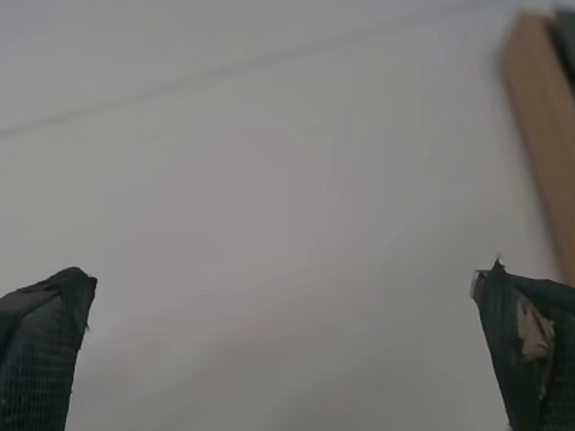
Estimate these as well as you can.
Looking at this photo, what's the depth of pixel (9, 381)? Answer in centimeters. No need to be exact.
Roughly 6 centimeters.
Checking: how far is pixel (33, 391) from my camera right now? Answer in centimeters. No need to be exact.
About 7 centimeters from the camera.
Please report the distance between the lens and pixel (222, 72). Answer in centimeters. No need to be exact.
It's roughly 23 centimeters from the lens.
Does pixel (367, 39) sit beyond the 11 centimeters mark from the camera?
yes
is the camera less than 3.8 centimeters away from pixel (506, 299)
no
